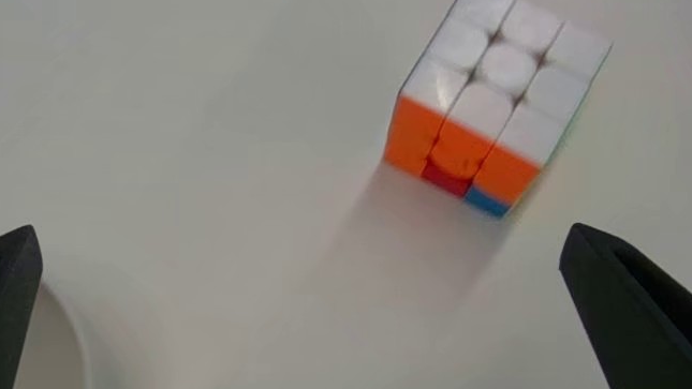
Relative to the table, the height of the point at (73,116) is zero centimetres.
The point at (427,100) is six centimetres above the table.
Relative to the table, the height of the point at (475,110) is six centimetres.
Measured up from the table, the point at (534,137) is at six centimetres.
